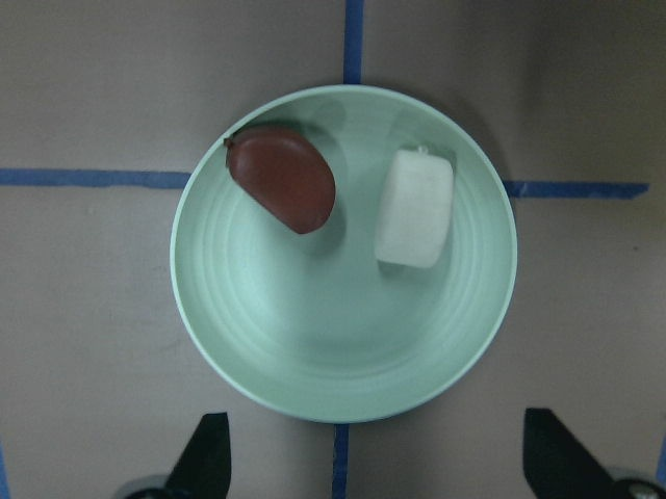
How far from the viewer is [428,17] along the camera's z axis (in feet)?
0.79

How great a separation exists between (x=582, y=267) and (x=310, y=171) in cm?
16.7

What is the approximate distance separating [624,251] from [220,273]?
0.753 ft

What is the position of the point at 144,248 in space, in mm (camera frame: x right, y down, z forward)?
(-106, -1, 266)

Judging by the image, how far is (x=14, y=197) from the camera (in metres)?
0.25

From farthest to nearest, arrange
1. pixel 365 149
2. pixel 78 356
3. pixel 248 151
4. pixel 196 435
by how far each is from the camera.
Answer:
1. pixel 78 356
2. pixel 365 149
3. pixel 248 151
4. pixel 196 435

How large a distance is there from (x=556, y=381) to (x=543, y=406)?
1.9 cm

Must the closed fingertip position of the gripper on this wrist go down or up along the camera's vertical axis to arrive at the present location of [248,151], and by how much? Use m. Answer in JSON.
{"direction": "up", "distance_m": 0.104}

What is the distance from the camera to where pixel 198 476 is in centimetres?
11.5

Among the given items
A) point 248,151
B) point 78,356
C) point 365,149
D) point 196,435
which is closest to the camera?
point 196,435

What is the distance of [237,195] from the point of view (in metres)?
0.26

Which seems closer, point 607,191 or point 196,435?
point 196,435

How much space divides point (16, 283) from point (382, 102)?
219mm

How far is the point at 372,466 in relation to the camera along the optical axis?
307 millimetres

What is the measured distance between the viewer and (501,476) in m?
0.31

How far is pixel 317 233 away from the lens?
10.75 inches

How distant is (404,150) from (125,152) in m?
0.14

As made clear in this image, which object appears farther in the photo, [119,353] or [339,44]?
[119,353]

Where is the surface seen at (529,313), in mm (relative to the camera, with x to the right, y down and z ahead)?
(115, 37, 286)

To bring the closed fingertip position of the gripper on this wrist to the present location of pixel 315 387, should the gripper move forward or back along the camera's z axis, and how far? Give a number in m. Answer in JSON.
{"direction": "forward", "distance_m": 0.123}

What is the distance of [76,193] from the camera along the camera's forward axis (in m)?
0.25

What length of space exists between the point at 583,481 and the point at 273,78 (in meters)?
0.21

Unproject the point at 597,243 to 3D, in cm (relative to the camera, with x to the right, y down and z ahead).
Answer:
(14.9, -0.4, 27.4)

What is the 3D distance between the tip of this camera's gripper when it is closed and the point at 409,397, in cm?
12.4

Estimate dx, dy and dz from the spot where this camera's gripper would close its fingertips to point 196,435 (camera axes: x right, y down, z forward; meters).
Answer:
(-0.050, -0.008, -0.030)

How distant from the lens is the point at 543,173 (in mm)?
264

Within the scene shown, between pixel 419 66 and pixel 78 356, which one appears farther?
pixel 78 356
